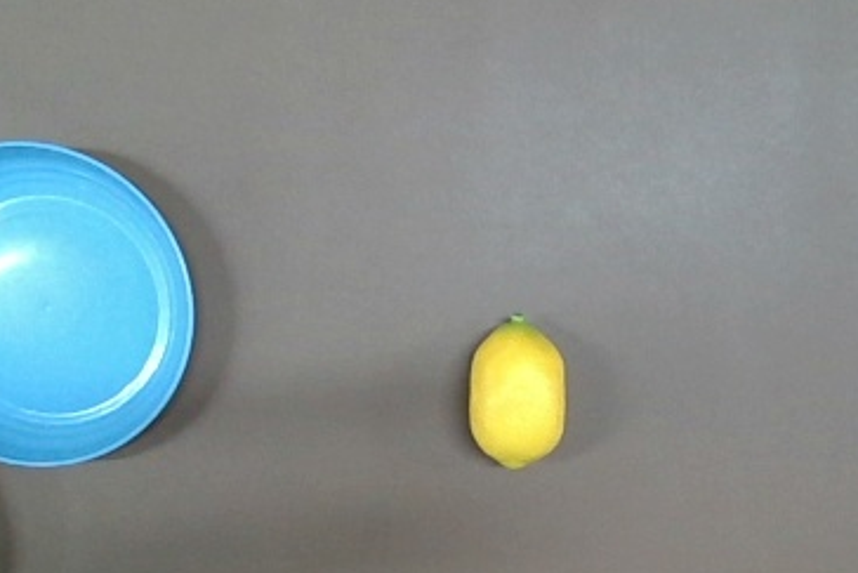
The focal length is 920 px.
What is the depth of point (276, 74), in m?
0.56
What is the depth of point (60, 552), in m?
0.60
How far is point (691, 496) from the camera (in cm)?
60.7
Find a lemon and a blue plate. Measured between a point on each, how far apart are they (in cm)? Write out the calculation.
Lemon: pixel (515, 364), depth ≈ 53.7 cm
Blue plate: pixel (27, 274), depth ≈ 56.8 cm
Gap across the image ≈ 31.1 cm
Depth gap = 56.8 - 53.7 = 3.1 cm
Distance = √(gap across the image² + depth gap²) = √(31.1² + 3.1²) = 31.3 cm
